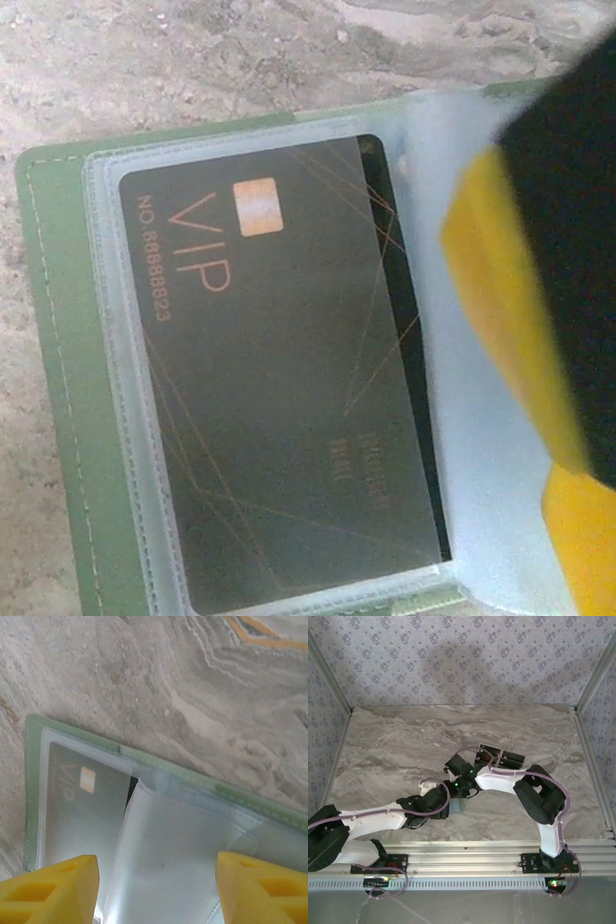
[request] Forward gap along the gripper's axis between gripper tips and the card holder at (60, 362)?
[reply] 2.7 centimetres.
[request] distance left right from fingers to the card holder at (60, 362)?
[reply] 4.3 centimetres left.
